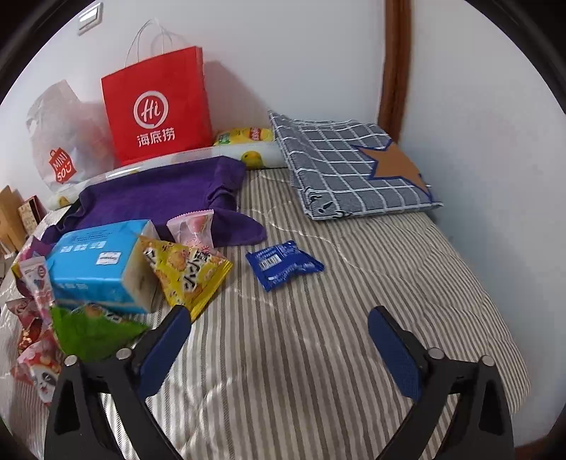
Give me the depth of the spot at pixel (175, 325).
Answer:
It's roughly 8.7 centimetres from the lens.
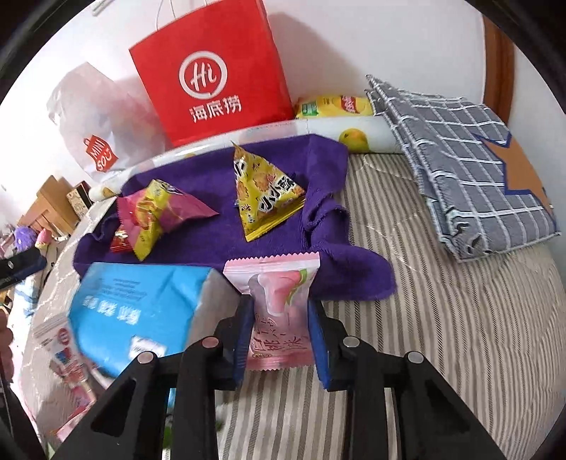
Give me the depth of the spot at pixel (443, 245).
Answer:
It's roughly 16.3 centimetres from the lens.
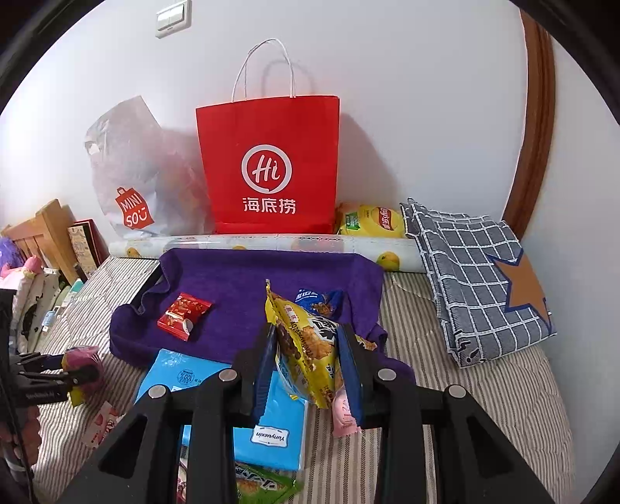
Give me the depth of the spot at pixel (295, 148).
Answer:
It's roughly 32.5 centimetres from the lens.
